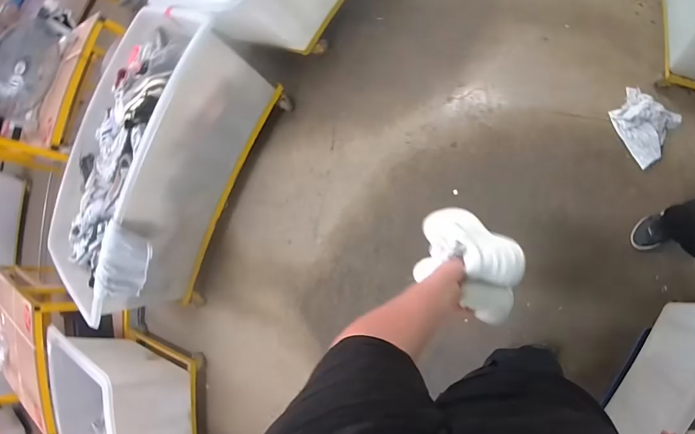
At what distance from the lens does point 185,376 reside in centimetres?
205.0

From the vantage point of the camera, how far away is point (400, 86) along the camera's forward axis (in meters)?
1.842

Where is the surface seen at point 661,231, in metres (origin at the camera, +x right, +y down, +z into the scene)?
(1.173, 0.017, 1.148)

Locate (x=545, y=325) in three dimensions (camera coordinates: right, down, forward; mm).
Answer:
(773, 427, 1368)

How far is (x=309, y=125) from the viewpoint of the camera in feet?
6.378

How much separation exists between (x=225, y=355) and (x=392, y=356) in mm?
1875

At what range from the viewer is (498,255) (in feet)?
2.317

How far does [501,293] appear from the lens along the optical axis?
0.749 meters

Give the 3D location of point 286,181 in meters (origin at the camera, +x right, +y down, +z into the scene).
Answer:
(-0.307, -0.181, 1.959)

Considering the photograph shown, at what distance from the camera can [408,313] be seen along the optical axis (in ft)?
1.804

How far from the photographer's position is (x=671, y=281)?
1.127 metres

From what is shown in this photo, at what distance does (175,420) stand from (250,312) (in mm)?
890

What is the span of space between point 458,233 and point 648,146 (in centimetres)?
112.2

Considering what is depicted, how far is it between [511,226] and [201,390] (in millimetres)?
1946

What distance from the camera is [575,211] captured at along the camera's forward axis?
135.3cm

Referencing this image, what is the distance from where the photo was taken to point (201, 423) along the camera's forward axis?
6.804ft

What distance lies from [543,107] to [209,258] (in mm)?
1846

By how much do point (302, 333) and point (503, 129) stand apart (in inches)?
50.98
